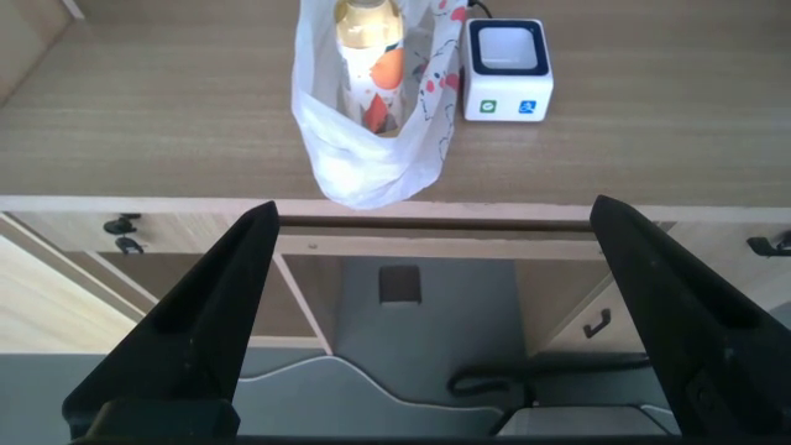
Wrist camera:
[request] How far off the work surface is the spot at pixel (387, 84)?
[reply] It's 8.0 centimetres up.
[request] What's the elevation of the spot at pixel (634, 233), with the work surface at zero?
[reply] Its height is 25.3 centimetres.
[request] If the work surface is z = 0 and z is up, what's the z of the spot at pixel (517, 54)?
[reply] It's 6.2 centimetres up.
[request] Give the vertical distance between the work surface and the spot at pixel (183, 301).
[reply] It's 25.9 centimetres up.
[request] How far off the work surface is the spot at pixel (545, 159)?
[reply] Its height is 0.0 centimetres.
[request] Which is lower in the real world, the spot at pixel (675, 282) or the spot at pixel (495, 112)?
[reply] It's the spot at pixel (495, 112).
